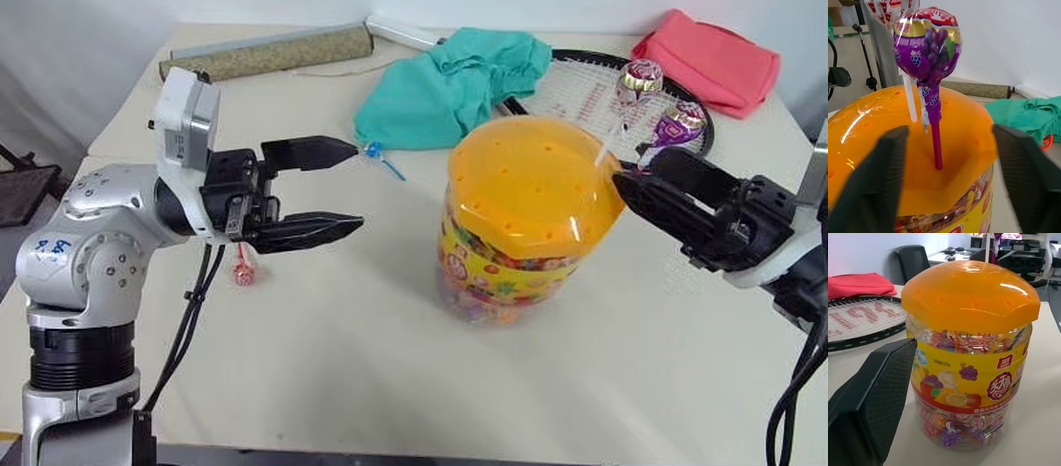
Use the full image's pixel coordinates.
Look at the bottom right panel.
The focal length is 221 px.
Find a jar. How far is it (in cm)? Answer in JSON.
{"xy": [969, 349], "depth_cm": 17.3}
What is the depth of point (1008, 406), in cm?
23.9
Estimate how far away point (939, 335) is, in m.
0.172
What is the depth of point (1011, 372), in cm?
19.9
